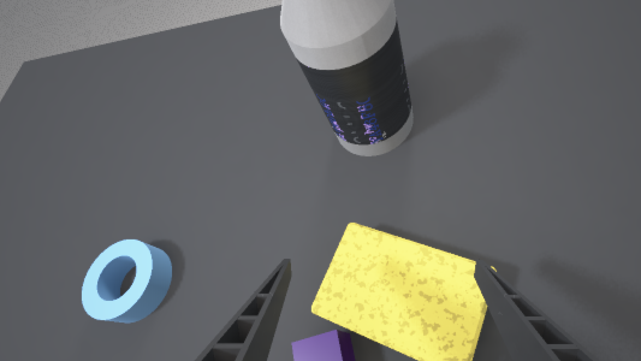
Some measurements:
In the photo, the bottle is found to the left of the gripper.
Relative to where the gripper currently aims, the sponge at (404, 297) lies 1.3 centimetres right and 3.2 centimetres down.
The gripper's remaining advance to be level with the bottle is 5.3 centimetres.
